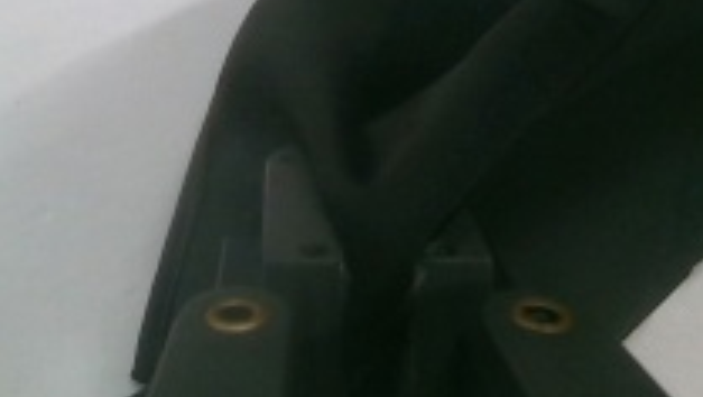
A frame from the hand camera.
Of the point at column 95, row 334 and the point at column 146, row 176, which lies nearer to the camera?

the point at column 95, row 334

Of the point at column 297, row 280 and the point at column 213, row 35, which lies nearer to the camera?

the point at column 297, row 280

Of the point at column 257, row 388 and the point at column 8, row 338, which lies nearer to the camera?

the point at column 257, row 388

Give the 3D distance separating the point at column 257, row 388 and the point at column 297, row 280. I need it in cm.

1.8 centimeters

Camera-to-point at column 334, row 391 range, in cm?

7.9 centimeters

